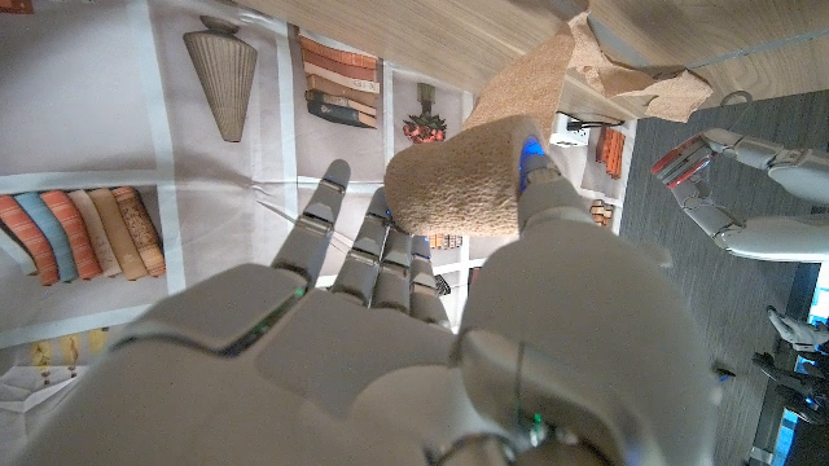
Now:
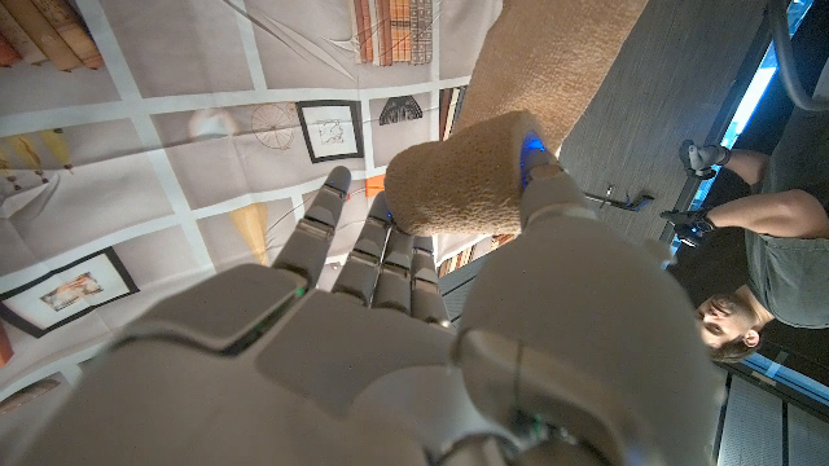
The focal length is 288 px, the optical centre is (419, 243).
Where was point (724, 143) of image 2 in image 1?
[812, 320]
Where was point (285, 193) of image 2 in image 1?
hidden
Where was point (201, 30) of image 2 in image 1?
[256, 238]
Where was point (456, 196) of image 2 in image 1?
moved
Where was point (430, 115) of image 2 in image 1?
[459, 291]
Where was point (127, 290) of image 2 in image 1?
out of view
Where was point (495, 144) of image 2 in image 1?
moved
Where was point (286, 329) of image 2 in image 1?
on the gripper
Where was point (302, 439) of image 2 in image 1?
on the gripper
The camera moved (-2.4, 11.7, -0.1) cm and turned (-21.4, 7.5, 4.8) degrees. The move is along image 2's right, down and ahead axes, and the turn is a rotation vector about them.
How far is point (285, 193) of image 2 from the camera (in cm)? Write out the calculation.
Same point in image 1: hidden, so can't triangulate
Depth ≈ 50.2 cm
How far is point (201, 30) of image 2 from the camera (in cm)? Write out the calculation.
Same point in image 1: (256, 238)
Lens distortion: small, but non-square pixels can throw off triangulation
Depth ≈ 36.9 cm
